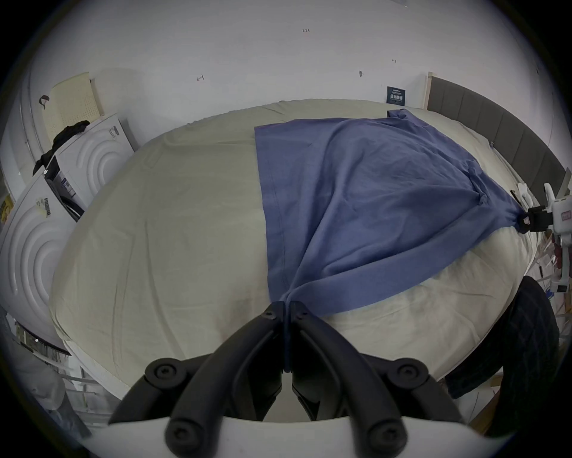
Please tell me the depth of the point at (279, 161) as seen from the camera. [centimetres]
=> 29.5 centimetres
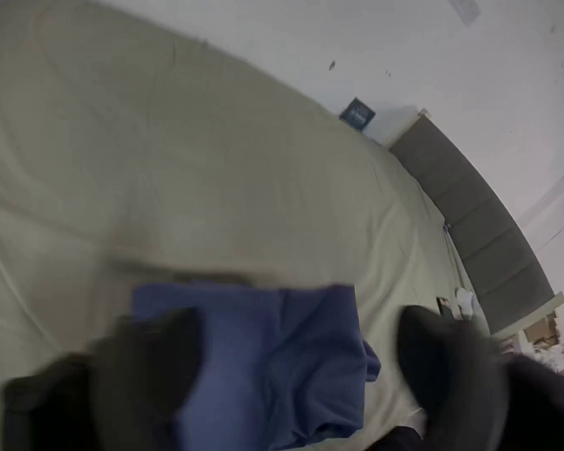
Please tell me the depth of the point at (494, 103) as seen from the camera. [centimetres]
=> 106.5 centimetres
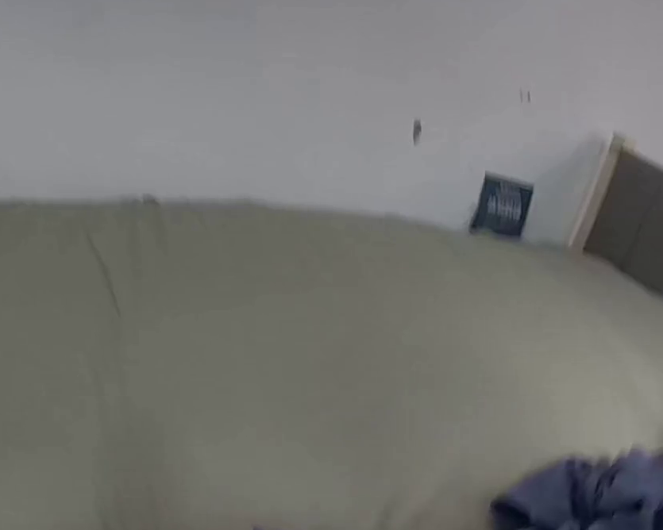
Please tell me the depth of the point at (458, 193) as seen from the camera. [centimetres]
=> 108.9 centimetres
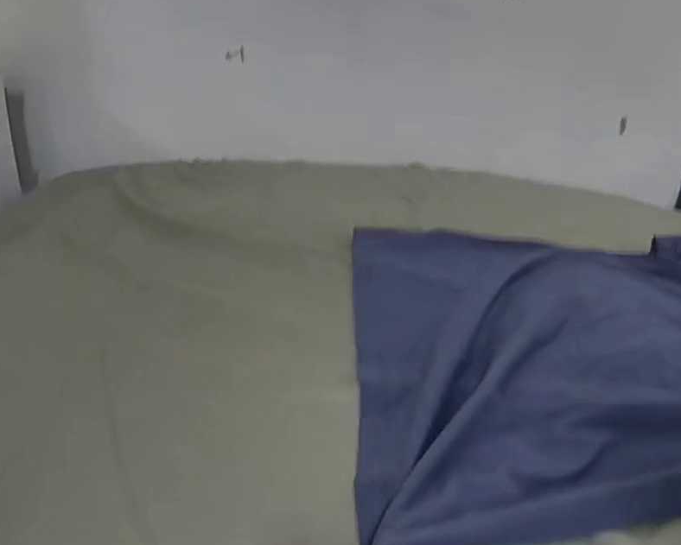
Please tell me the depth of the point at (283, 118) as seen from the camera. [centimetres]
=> 122.2 centimetres
